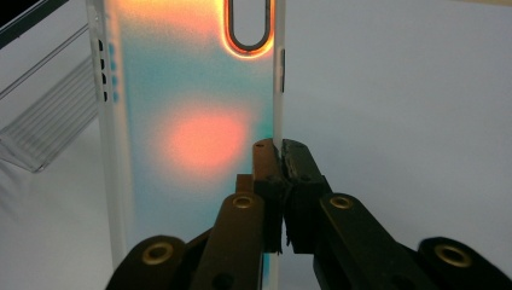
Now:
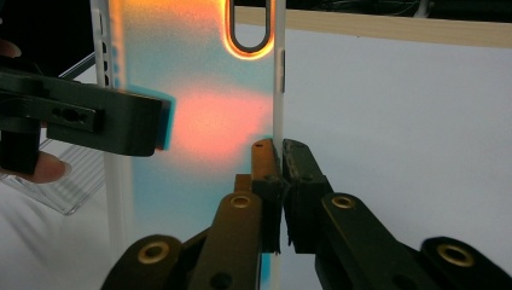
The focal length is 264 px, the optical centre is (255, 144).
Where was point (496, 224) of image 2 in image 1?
[451, 181]
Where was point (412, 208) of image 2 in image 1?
[376, 167]
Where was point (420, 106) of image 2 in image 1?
[397, 66]
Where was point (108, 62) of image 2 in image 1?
moved
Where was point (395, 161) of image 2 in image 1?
[366, 121]
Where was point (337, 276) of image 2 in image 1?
on the gripper
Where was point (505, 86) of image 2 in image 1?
[482, 47]
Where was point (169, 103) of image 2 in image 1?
moved
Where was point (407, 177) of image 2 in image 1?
[375, 137]
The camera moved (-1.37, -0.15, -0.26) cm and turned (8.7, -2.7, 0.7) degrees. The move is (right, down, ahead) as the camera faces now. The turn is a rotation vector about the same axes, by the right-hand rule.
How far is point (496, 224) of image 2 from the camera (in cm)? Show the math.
Same point in image 1: (451, 181)
Lens distortion: small
With the camera's turn undone = (451, 181) rotated by (-8.7, 2.7, -0.7) degrees = (479, 223)
Disparity in x = 479 - 496 = -17 px
Pixels from centre = 479 - 255 = 224 px
Depth = (focal length * move right - pixels from centre * move ahead) / disparity = (264 * (-1.37) - 224 * (-0.26)) / (-17) = (-361.68 - (-58.24)) / (-17) = -303.44 / (-17) = 17.8 cm
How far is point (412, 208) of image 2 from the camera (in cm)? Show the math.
Same point in image 1: (376, 167)
Lens distortion: small
With the camera's turn undone = (376, 167) rotated by (-8.7, 2.7, -0.7) degrees = (395, 208)
Disparity in x = 395 - 412 = -17 px
Pixels from centre = 395 - 255 = 140 px
Depth = (focal length * move right - pixels from centre * move ahead) / disparity = (264 * (-1.37) - 140 * (-0.26)) / (-17) = (-361.68 - (-36.4)) / (-17) = -325.28 / (-17) = 19.1 cm
